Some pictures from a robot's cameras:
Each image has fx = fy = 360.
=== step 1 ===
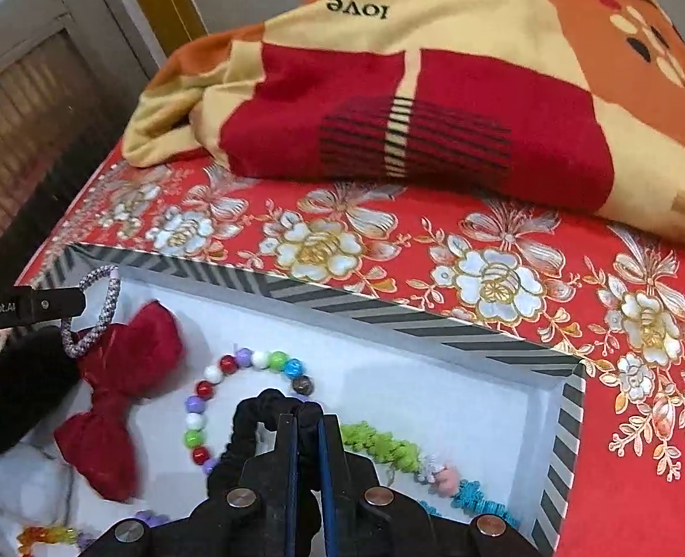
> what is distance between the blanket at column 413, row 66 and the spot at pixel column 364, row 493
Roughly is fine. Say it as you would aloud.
Two hundred sixty-six millimetres
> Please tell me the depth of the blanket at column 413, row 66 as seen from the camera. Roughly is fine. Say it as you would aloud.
Two hundred thirty-two millimetres
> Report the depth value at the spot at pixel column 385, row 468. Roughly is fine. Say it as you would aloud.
One hundred thirty-seven millimetres
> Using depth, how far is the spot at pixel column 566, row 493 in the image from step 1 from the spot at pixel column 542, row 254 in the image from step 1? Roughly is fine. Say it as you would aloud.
One hundred forty-one millimetres
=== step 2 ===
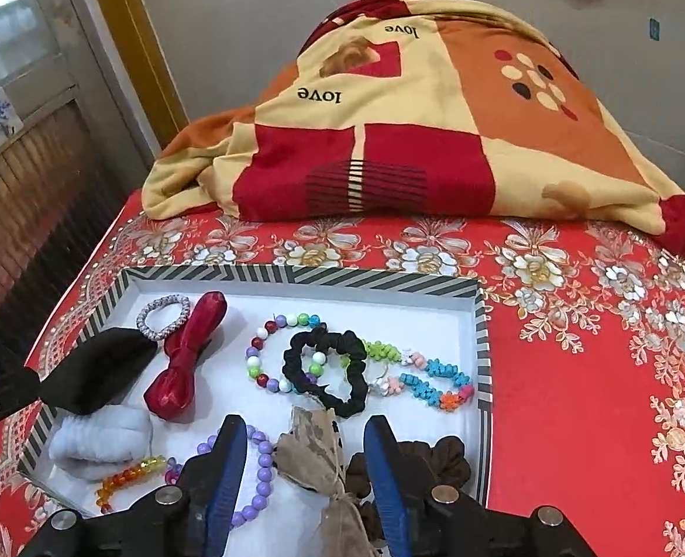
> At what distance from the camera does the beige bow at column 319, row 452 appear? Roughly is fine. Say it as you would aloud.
One hundred eighty-two millimetres
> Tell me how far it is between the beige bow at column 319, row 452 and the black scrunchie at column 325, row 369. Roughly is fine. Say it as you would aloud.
Seventy-nine millimetres
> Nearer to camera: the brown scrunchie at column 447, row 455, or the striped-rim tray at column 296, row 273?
The brown scrunchie
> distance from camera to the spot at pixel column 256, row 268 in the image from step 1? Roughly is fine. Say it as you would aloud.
Two hundred seventeen millimetres
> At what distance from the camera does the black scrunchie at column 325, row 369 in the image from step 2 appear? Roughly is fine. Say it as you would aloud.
Two hundred fifty-five millimetres
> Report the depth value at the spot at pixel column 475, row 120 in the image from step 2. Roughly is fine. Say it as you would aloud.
Three hundred seventy-four millimetres
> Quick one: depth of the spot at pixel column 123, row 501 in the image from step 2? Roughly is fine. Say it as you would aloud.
One hundred eighty-five millimetres
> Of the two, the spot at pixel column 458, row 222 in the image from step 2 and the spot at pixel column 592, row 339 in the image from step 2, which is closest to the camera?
The spot at pixel column 592, row 339 in the image from step 2
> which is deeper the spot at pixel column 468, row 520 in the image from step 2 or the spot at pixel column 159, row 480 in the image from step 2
The spot at pixel column 159, row 480 in the image from step 2
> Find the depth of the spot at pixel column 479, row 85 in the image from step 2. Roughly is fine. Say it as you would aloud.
Four hundred ten millimetres
